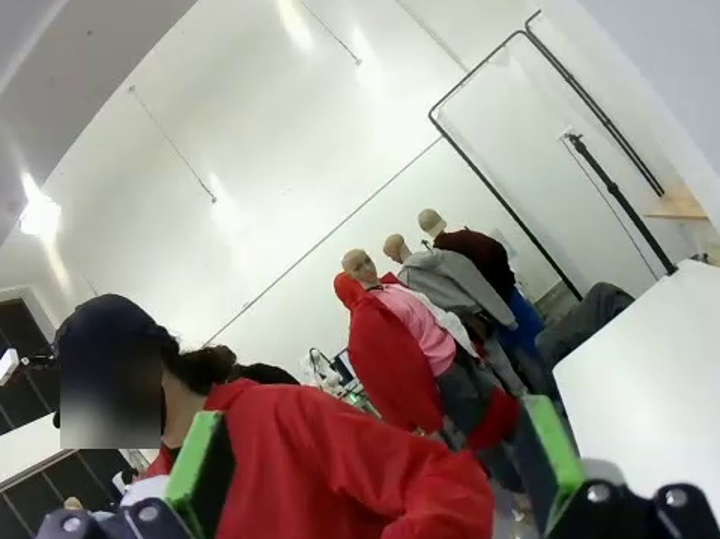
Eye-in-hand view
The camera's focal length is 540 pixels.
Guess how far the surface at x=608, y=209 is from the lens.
3.51 m

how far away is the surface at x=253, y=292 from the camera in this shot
6.44 m

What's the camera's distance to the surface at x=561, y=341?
2.36 m

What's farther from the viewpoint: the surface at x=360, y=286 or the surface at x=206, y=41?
the surface at x=206, y=41

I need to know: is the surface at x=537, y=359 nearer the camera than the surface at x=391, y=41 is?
yes

